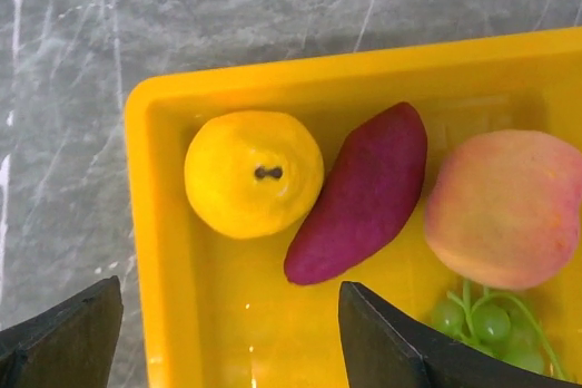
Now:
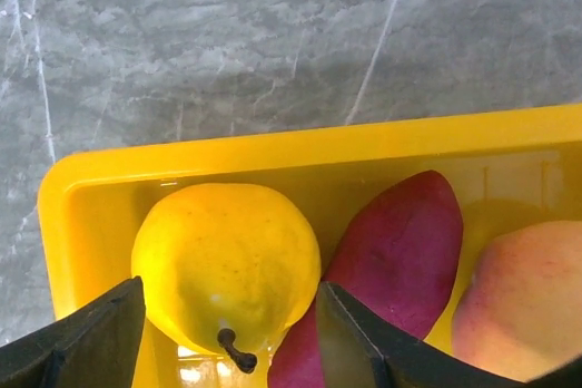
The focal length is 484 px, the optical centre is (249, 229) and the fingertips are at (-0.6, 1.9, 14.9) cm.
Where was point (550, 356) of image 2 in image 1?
[487, 208]
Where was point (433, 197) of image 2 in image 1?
[404, 115]
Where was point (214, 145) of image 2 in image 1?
[249, 70]
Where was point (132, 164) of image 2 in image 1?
[193, 85]
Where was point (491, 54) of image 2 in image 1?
[445, 29]
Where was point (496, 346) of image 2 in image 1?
[453, 210]
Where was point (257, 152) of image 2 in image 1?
[280, 74]
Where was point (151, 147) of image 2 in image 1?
[205, 72]
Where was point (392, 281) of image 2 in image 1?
[376, 169]
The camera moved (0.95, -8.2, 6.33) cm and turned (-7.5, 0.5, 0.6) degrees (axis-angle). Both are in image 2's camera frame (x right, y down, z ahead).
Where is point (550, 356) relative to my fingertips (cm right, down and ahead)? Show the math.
Match in image 1: (487, 208)
Lens distortion: small
With the camera's turn undone = (487, 208) rotated by (7.5, -0.5, -0.6) degrees = (485, 142)
Parallax in y = 142 - 356 = -214 px
Pixels from centre = 142 - 229 = -87 px
Depth = (focal length × move down - pixels from centre × move ahead) / parallax = (484 × (-8.2) - (-87) × 6.33) / (-214) = (-3968.8 - (-550.71)) / (-214) = -3418.09 / (-214) = 16.0 cm
Right of the camera = (x - centre x) × depth / focal length = (550 - 249) × 16.0 / 484 = 10.0 cm
Down from the camera = (y - centre y) × depth / focal length = (356 - 229) × 16.0 / 484 = 4.2 cm
Offset = (right, down, depth) - fingertips = (10.0, 4.2, 16.0) - (-0.6, 1.9, 14.9) = (10.6, 2.3, 1.1) cm
Would closing now pinch that exact spot? no
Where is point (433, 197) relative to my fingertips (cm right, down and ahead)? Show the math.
Match in image 1: (404, 115)
Lens distortion: small
With the camera's turn undone = (404, 115) rotated by (7.5, -0.5, -0.6) degrees = (404, 44)
Parallax in y = 44 - 197 = -153 px
Pixels from centre = 44 - 229 = -185 px
Depth = (focal length × move down - pixels from centre × move ahead) / parallax = (484 × (-8.2) - (-185) × 6.33) / (-153) = (-3968.8 - (-1171.05)) / (-153) = -2797.75 / (-153) = 18.3 cm
Right of the camera = (x - centre x) × depth / focal length = (433 - 249) × 18.3 / 484 = 7.0 cm
Down from the camera = (y - centre y) × depth / focal length = (197 - 229) × 18.3 / 484 = -1.2 cm
Offset = (right, down, depth) - fingertips = (7.0, -1.2, 18.3) - (-0.6, 1.9, 14.9) = (7.6, -3.1, 3.4) cm
Would closing now pinch that exact spot? no
